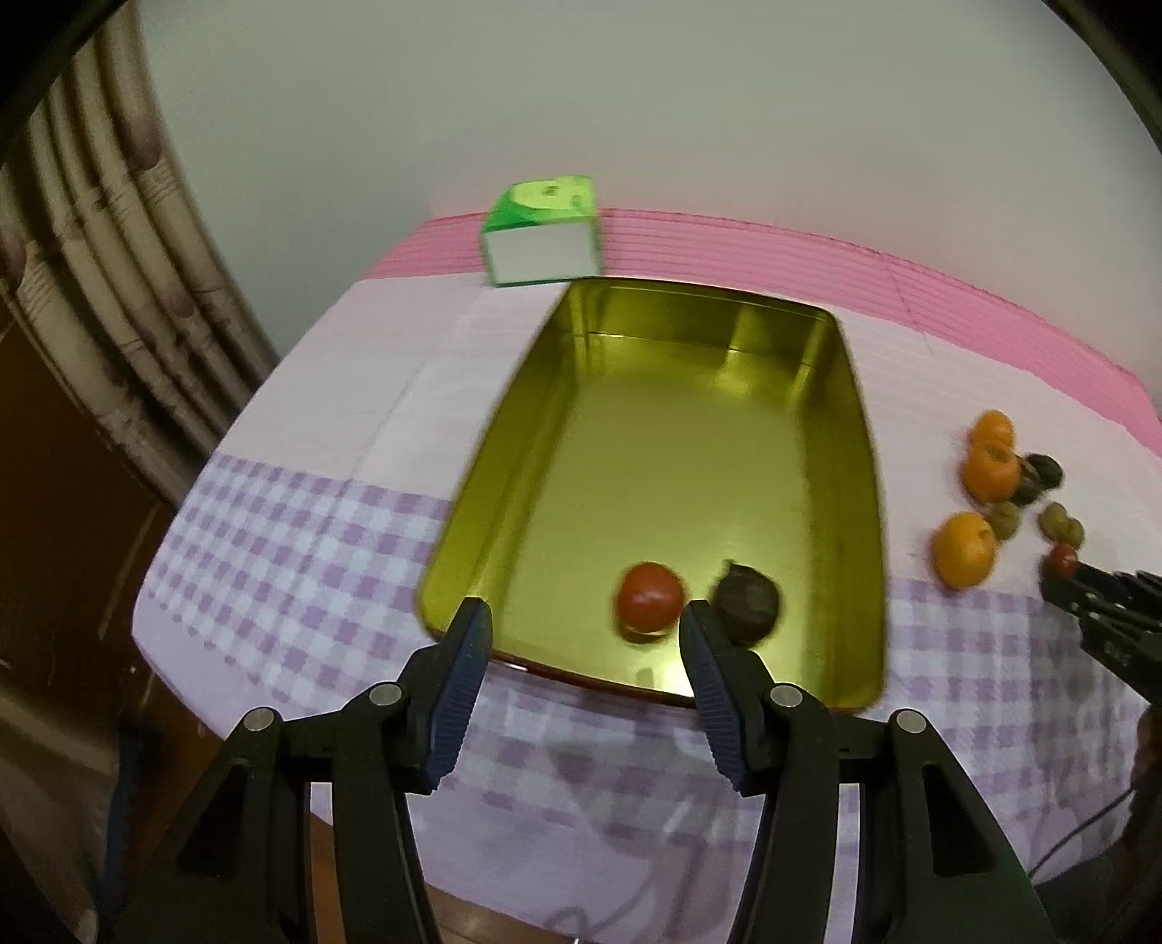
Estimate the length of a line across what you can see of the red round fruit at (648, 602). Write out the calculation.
Actual size ≈ 2.9 cm
Edge pixels: (639, 633), (661, 565)
Apparent size = sqrt((661 - 639)^2 + (633 - 565)^2) = 71 px
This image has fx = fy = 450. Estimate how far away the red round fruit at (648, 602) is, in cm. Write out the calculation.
Distance = focal length * actual size / apparent size = 450 * 2.9 / 71 = 18.4 cm
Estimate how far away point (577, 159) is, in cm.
40.6
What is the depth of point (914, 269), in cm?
35.9
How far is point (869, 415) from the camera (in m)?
0.25
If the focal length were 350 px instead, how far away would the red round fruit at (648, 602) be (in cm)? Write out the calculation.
Distance = focal length * actual size / apparent size = 350 * 2.9 / 71 = 14.3 cm
